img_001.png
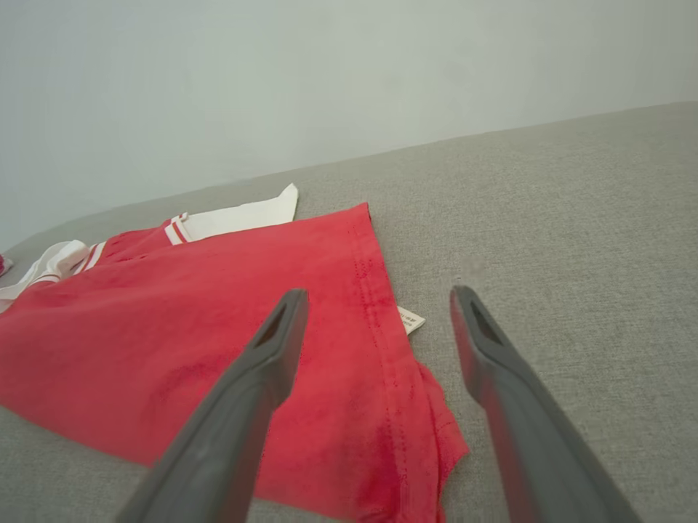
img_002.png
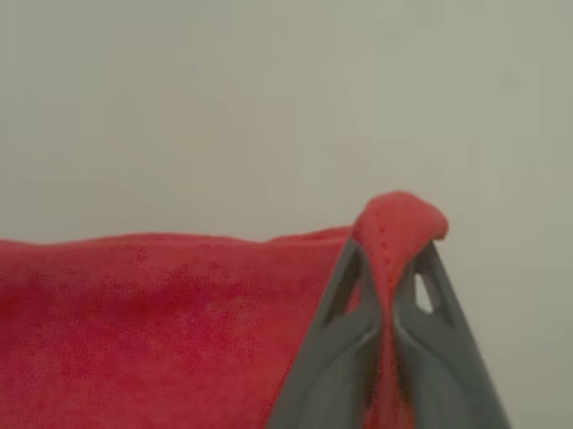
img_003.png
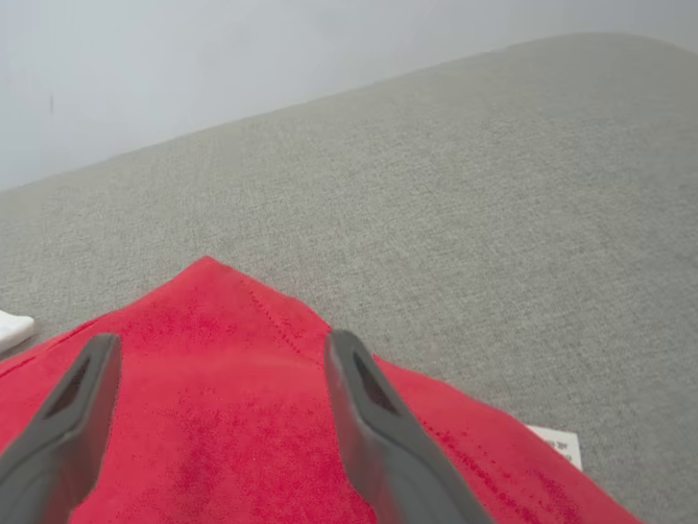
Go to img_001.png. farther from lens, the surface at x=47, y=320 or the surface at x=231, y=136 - The surface at x=231, y=136.
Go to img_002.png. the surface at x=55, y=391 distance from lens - 17cm.
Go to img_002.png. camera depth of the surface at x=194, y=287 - 16cm.
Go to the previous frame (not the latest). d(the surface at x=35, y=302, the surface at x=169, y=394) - 4cm.
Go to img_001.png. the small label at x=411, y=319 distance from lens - 20cm.
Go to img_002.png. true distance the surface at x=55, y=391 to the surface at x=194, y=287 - 5cm.
